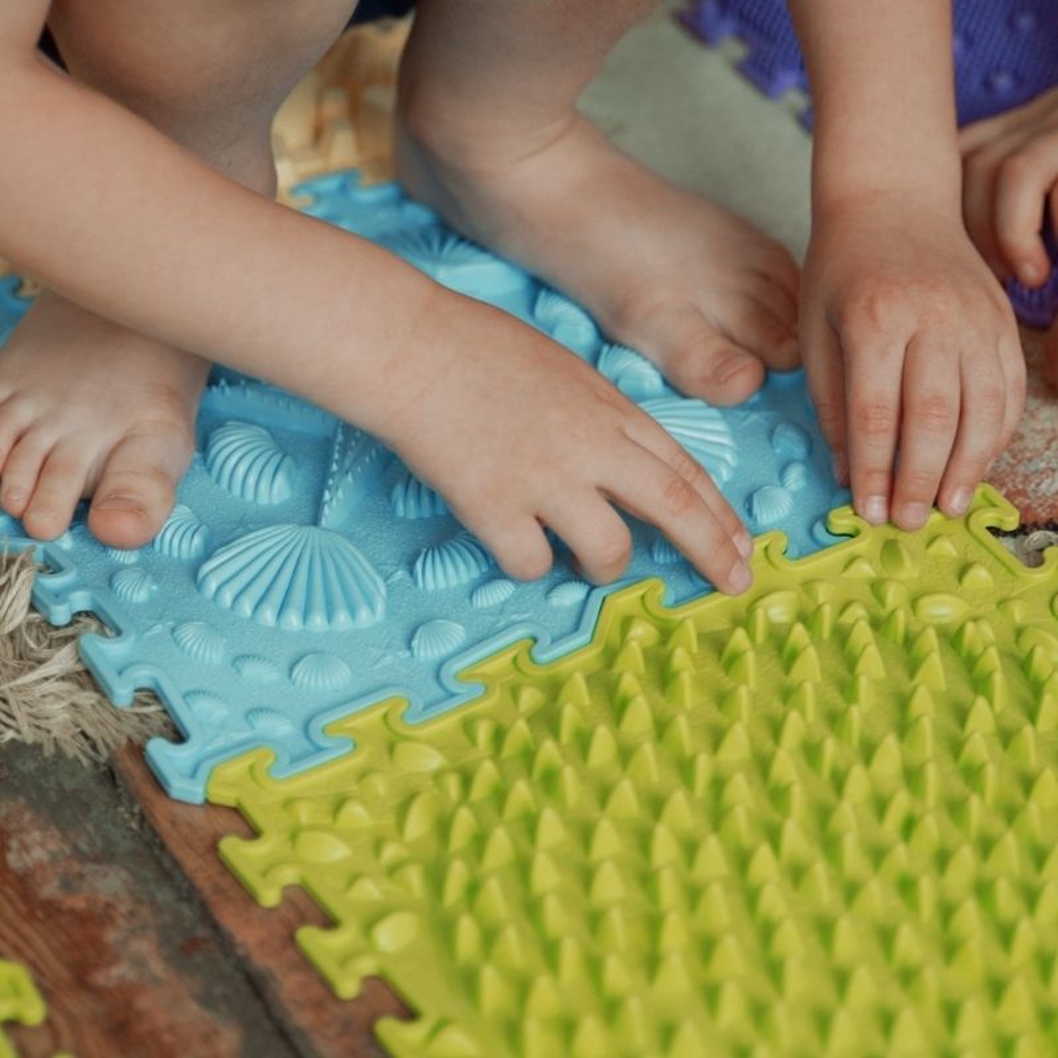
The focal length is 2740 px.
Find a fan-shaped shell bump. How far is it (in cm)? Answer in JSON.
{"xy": [295, 579], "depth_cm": 78.3}
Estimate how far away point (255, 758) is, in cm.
73.9
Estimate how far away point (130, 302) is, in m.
0.741
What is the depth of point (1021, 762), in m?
0.741
